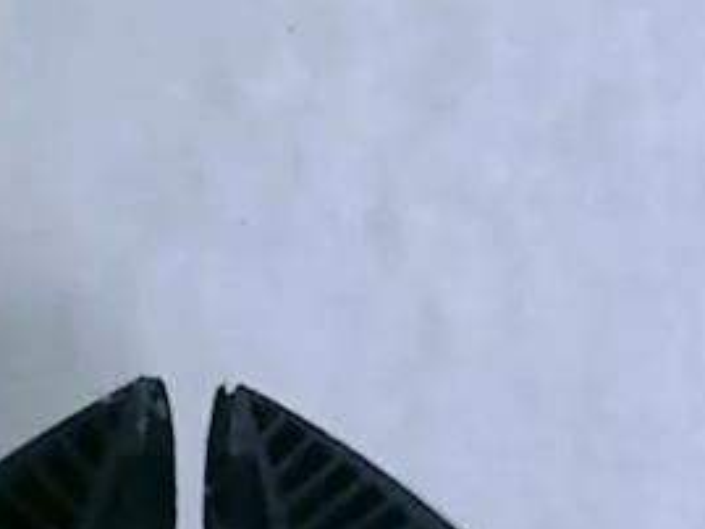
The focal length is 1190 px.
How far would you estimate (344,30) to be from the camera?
171 mm

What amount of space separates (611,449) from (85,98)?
88 mm

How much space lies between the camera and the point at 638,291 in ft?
0.583

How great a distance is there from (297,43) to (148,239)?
0.119 feet

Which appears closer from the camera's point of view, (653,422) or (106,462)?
(106,462)

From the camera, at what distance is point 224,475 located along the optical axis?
12.1 cm

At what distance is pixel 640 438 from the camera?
0.174m

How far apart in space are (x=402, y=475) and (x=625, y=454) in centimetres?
3.3

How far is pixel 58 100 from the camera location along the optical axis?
0.156 m

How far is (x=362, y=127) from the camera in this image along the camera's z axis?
6.67 inches

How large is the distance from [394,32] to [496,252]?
35 millimetres

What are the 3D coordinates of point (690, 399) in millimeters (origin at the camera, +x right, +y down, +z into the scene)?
(48, 19, 177)

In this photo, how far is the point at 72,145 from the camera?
0.156 m

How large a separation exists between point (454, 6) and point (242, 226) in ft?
0.156

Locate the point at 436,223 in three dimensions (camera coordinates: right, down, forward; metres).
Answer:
(0.012, -0.006, 0.170)

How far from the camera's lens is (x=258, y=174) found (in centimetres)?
16.3

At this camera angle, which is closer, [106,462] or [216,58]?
[106,462]

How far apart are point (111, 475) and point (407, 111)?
0.078 m

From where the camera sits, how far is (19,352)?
14.8 cm

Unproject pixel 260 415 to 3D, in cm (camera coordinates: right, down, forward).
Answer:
(-1.0, 1.6, 12.7)
